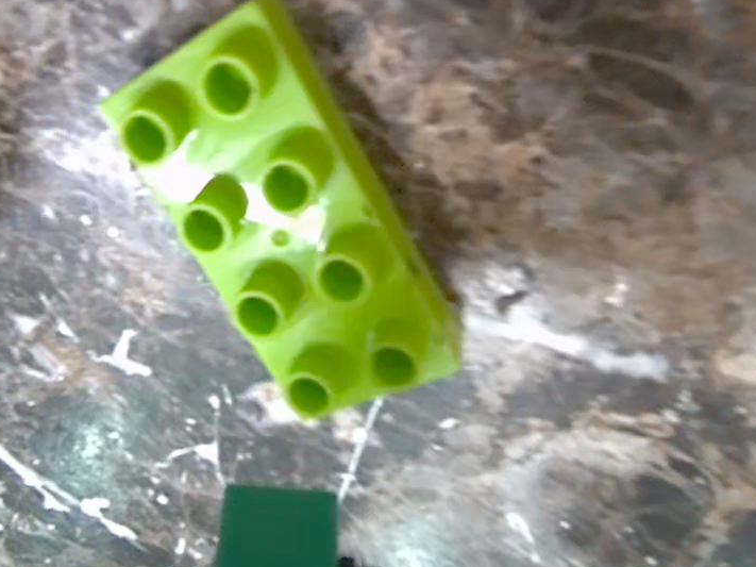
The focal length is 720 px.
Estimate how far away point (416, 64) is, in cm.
10.7
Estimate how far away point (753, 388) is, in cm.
11.3
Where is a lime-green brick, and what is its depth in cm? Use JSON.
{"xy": [236, 134], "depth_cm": 10.7}
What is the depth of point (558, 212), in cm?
11.0
